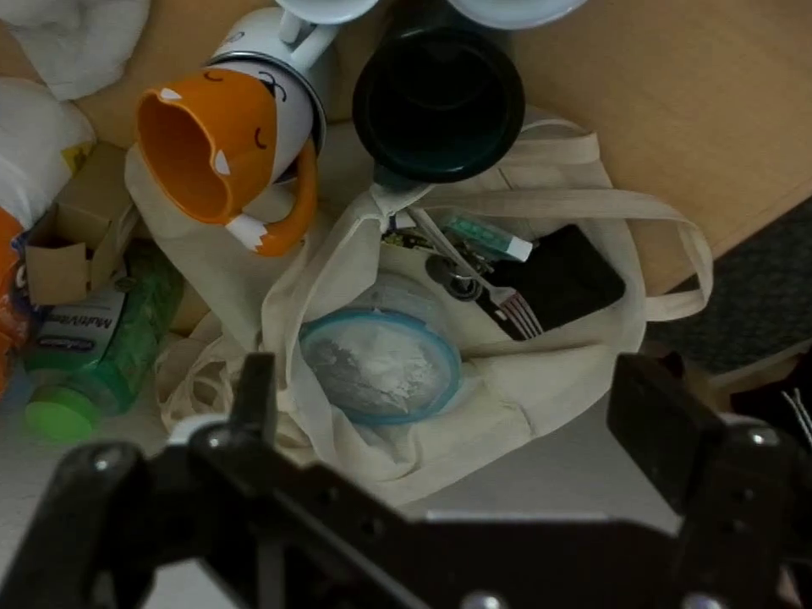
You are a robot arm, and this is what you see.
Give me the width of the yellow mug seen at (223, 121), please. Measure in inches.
4.3
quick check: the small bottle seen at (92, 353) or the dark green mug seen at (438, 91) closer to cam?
dark green mug
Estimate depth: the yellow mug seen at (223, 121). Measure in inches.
13.3
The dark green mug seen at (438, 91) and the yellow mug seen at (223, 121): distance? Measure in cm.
18.1
